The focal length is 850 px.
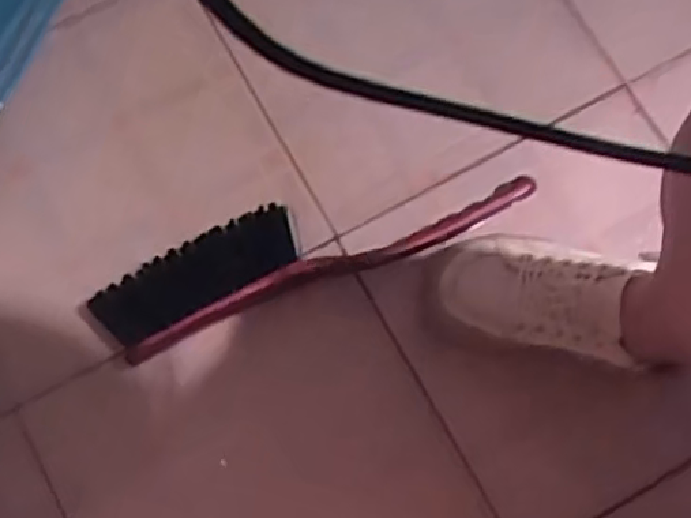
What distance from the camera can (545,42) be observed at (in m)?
0.75

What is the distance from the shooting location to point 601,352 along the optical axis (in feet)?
2.13

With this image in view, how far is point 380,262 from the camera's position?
0.70m

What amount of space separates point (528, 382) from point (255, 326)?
22.7 cm

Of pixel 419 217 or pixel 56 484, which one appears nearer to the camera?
pixel 56 484

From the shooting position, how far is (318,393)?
0.68 meters

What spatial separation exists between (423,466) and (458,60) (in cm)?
32.7

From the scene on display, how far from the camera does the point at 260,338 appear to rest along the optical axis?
2.207 ft

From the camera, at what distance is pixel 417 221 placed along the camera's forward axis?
744 mm

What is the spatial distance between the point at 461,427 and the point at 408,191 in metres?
0.22

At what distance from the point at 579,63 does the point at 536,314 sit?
0.970 ft

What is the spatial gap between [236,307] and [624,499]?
34.4 centimetres

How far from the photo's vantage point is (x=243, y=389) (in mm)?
669

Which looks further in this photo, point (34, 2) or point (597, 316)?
point (34, 2)

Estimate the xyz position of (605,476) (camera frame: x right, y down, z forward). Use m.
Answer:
(0.206, 0.173, 0.683)

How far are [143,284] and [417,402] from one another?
24.1cm

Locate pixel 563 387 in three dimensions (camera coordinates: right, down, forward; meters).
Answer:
(0.178, 0.105, 0.700)

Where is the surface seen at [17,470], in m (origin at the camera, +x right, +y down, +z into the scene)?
(-0.260, 0.168, 0.658)

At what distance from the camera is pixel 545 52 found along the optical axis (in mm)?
763

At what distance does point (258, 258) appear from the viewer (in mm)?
699
